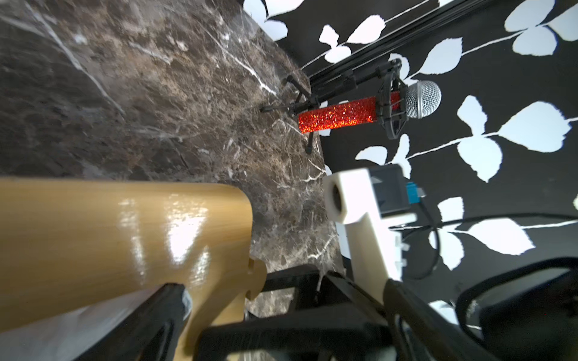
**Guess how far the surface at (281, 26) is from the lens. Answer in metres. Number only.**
0.510

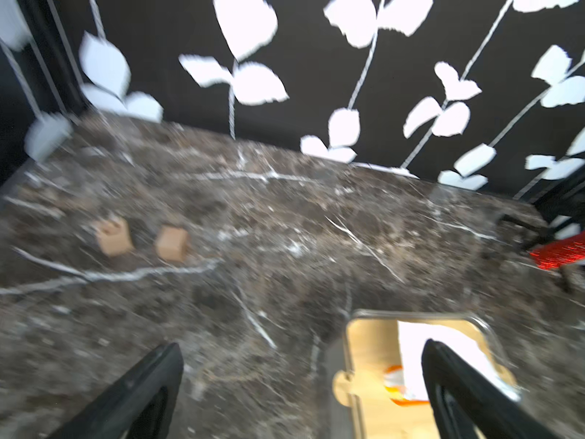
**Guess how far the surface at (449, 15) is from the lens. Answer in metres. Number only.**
0.398

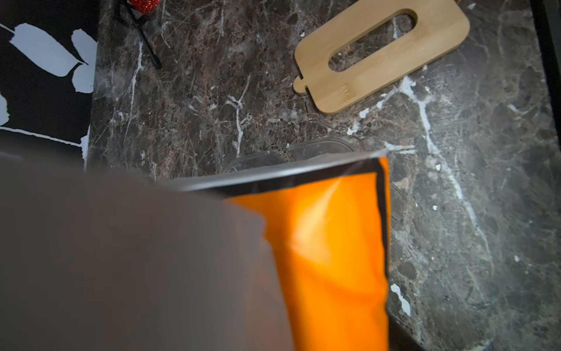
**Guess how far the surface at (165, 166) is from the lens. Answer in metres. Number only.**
0.341

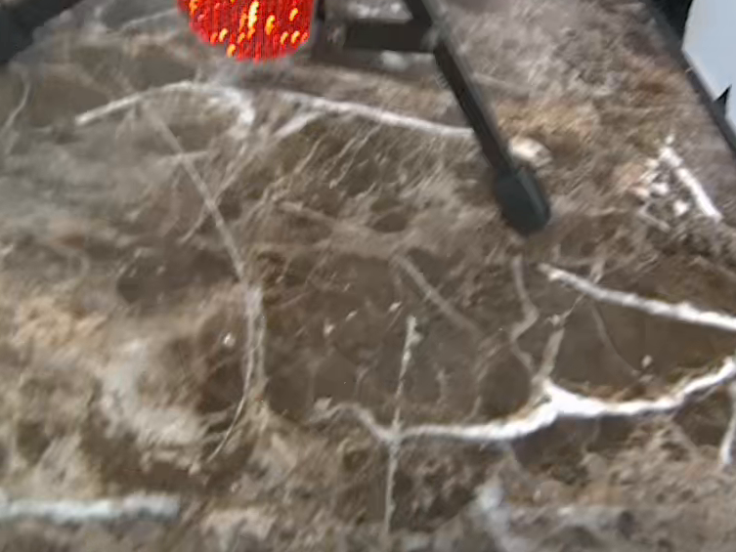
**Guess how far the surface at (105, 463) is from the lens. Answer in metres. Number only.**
0.151

